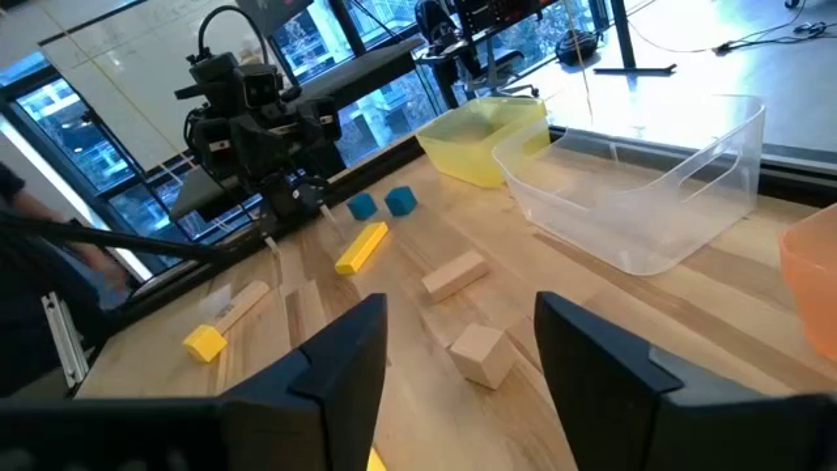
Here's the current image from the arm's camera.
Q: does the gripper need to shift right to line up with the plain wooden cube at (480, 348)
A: yep
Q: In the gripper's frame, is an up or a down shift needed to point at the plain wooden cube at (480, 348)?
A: The gripper should go down.
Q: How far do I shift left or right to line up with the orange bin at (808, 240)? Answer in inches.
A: I'd say 7in right.
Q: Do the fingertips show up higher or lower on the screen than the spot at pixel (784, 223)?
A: The fingertips are lower in the image.
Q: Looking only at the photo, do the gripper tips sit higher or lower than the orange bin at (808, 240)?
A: In the photo, the gripper tips appear lower than the orange bin at (808, 240).
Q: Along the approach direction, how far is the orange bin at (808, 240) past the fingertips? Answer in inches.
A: Around 4in to go.
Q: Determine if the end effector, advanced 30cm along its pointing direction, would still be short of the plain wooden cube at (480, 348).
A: nope
